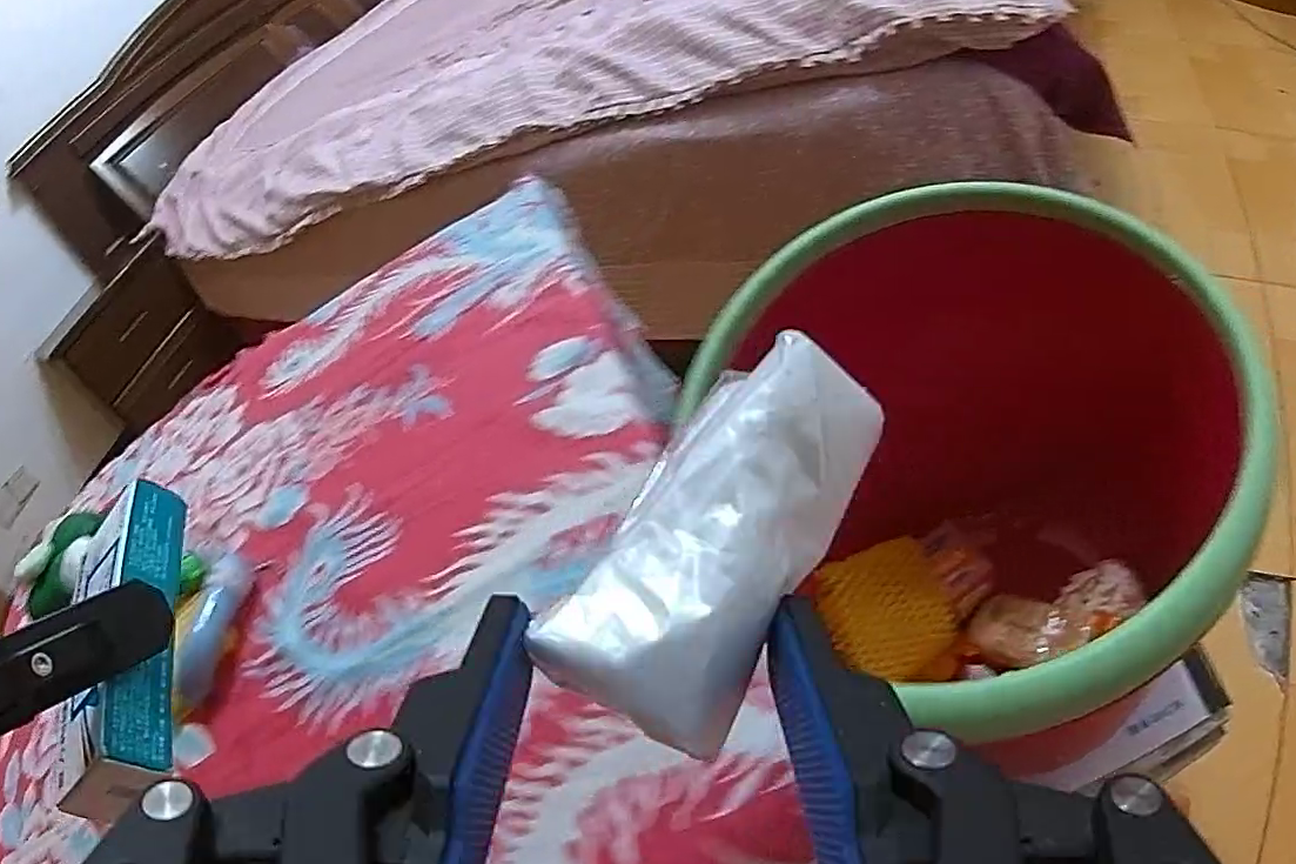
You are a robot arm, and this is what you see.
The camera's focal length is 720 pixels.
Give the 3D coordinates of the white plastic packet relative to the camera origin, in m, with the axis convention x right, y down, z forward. (0.015, 0.010, 0.112)
